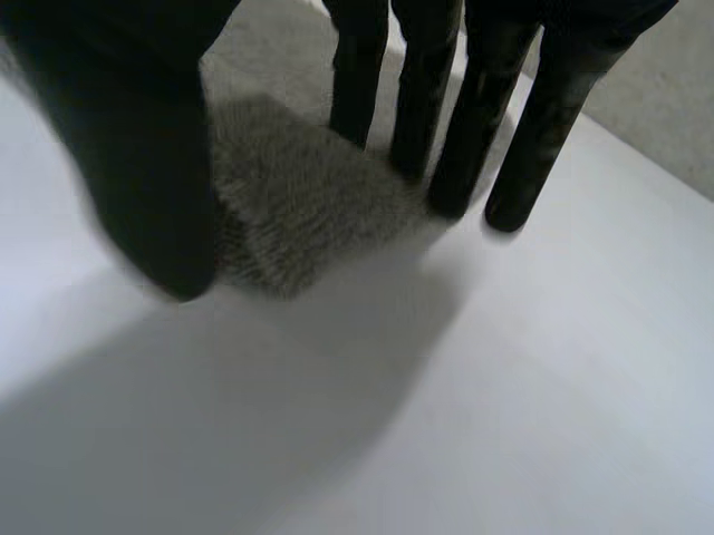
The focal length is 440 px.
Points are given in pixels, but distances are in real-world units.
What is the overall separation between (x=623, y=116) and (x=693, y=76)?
81 mm

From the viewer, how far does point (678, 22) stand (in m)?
0.517

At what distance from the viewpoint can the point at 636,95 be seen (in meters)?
0.565

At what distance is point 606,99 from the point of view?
58.5 cm

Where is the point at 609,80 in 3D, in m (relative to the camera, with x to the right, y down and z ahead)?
(0.338, -0.241, 0.573)

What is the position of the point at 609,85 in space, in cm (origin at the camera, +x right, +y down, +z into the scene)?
(33.9, -23.7, 57.6)

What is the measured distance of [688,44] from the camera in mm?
519

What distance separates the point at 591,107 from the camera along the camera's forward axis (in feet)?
1.954

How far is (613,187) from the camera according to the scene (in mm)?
478

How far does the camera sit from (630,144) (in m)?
0.589

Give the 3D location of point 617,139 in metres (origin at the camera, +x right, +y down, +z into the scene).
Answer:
(0.348, -0.164, 0.574)

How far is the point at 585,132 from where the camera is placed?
558mm

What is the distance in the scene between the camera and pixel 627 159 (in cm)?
53.8
